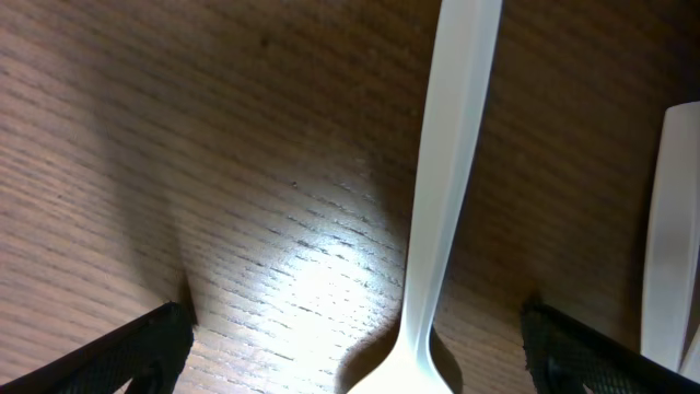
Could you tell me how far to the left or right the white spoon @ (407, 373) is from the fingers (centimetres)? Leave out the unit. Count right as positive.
1.6
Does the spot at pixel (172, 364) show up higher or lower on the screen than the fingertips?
lower
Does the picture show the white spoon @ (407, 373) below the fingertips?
yes
